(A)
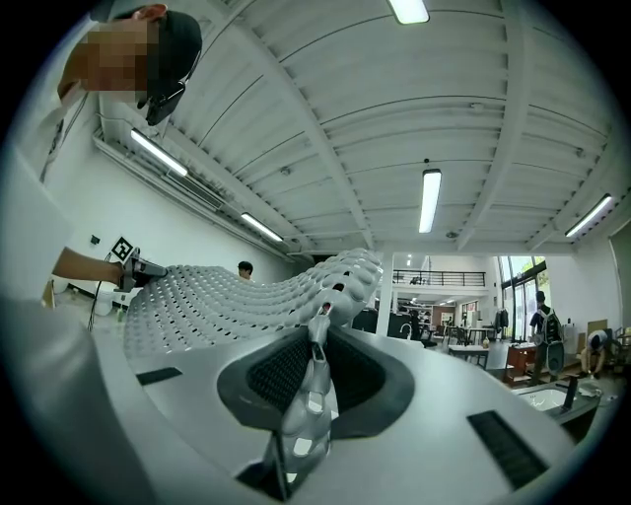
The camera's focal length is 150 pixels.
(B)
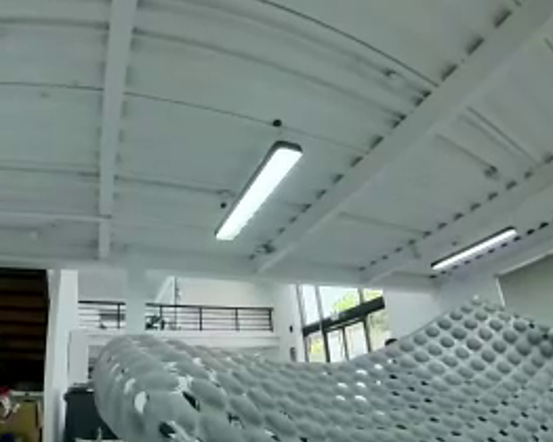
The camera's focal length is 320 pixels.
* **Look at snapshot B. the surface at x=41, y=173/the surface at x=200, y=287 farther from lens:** the surface at x=200, y=287
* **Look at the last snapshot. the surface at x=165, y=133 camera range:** 2.06 meters
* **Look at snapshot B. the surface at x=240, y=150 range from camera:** 2.36 meters
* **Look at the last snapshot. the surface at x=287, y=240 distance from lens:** 3.44 meters
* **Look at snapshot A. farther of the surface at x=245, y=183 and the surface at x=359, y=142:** the surface at x=245, y=183
